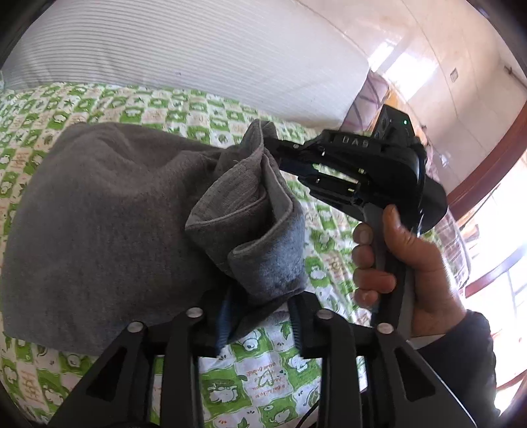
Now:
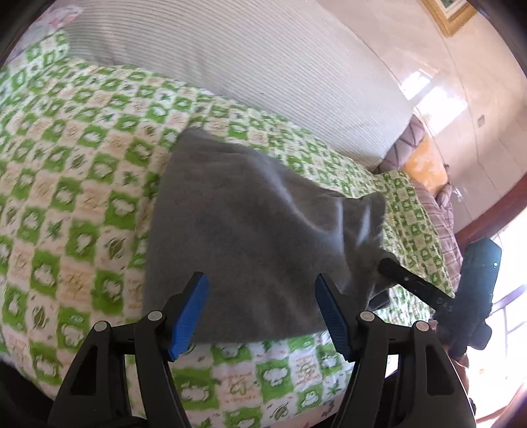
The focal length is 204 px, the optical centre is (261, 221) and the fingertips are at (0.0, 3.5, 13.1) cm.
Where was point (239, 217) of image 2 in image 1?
[49, 200]
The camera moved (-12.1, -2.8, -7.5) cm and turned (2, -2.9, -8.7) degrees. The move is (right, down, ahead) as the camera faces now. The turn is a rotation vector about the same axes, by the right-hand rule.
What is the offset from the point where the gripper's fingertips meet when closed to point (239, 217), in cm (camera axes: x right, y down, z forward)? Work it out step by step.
Match in image 1: (49, 200)
Lens distortion: too large to triangulate
Depth by eye ≈ 17.2 cm
Right of the camera = (x - centre x) × depth / focal length = (239 - 261) × 17.2 / 204 = -1.9 cm
Down from the camera = (y - centre y) × depth / focal length = (217 - 221) × 17.2 / 204 = -0.3 cm
From the fingertips = (right, down, depth) - fingertips = (-1.9, -0.3, 17.2) - (0.0, 3.5, 13.1) = (-1.9, -3.8, 4.1) cm
Would closing now pinch that exact spot? no
